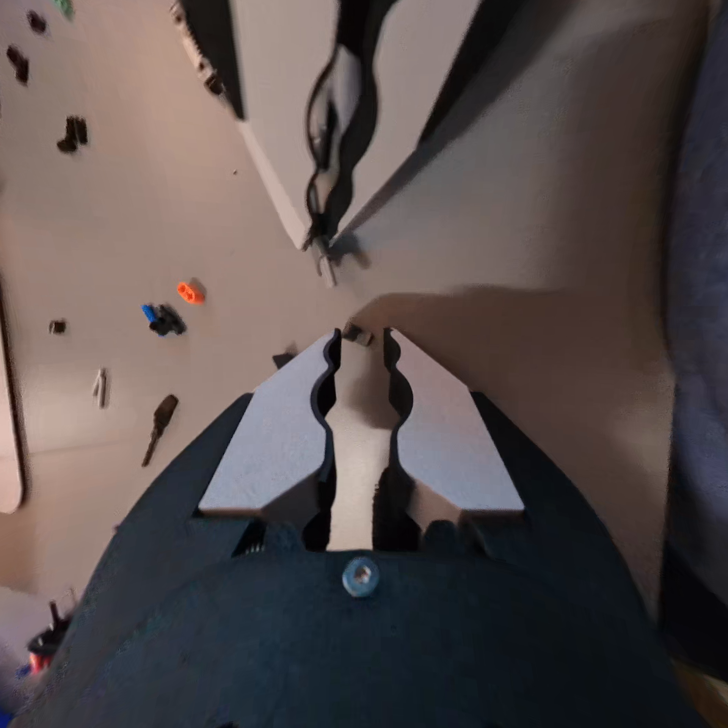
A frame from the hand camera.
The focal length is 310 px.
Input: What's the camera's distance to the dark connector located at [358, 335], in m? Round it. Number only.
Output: 0.16
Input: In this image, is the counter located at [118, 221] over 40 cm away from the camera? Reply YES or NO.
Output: NO
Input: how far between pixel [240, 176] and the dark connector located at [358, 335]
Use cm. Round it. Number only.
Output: 12
